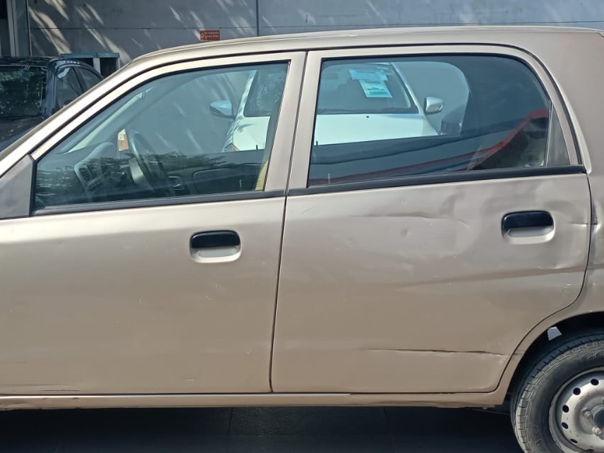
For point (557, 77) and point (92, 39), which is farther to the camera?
point (92, 39)

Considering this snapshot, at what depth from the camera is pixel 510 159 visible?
360cm

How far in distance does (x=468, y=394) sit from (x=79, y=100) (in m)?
2.00

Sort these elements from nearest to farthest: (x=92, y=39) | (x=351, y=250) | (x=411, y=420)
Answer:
1. (x=351, y=250)
2. (x=411, y=420)
3. (x=92, y=39)

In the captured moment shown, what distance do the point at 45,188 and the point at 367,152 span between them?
1.31m

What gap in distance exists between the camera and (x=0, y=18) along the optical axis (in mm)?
14952

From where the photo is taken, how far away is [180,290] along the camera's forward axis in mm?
3439

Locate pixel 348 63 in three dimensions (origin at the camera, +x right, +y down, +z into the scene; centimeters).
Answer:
(19, -67, 364)

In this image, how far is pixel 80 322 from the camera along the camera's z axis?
349cm

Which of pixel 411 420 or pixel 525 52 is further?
pixel 411 420

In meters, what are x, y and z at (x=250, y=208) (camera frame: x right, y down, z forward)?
(-0.20, -0.07, 3.45)

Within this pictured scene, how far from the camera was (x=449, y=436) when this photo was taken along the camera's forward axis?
429cm

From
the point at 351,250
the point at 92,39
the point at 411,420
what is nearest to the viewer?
the point at 351,250

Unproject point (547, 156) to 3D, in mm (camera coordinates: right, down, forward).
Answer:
(972, -278, 3576)

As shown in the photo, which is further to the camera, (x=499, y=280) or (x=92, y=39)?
(x=92, y=39)

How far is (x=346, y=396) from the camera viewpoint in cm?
362

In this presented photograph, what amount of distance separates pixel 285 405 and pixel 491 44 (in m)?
1.69

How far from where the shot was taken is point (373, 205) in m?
3.46

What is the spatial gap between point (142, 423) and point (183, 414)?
0.23 meters

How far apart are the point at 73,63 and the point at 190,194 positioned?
258 inches

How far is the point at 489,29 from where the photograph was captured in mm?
3679

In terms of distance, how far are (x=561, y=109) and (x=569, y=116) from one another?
0.15 ft

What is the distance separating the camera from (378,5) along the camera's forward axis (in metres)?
16.3
